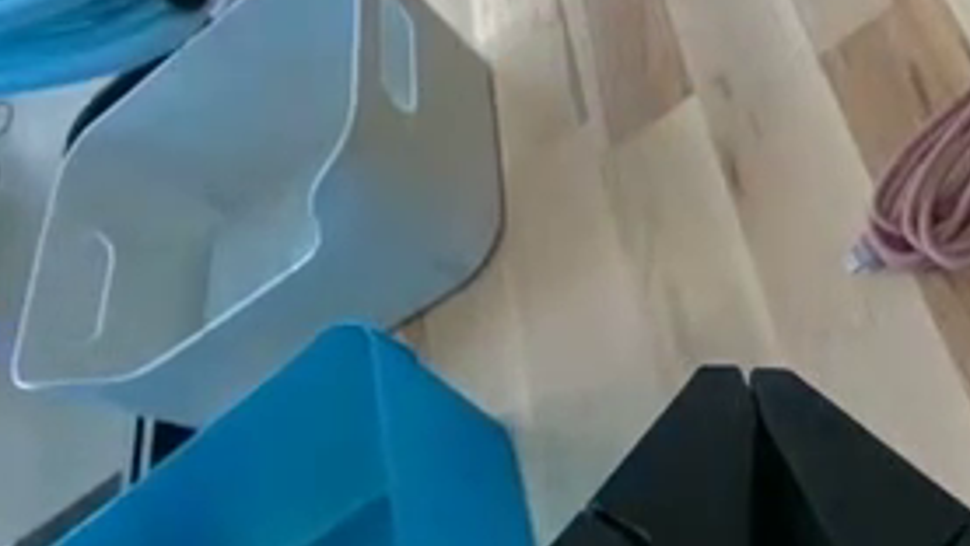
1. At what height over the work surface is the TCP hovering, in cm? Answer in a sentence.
The fingertips are 17.4cm off the work surface.
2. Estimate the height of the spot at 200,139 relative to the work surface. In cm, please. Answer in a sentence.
Relative to the work surface, the height of the spot at 200,139 is 5.3cm.
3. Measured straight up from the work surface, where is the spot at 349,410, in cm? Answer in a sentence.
Measured up from the work surface, the spot at 349,410 is at 4.6cm.
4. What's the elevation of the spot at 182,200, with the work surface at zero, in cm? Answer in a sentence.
The spot at 182,200 is 3.8cm above the work surface.
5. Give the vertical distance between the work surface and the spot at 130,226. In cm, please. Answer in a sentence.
Relative to the work surface, the height of the spot at 130,226 is 5.5cm.
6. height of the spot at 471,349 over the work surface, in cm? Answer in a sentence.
Relative to the work surface, the height of the spot at 471,349 is 0.0cm.
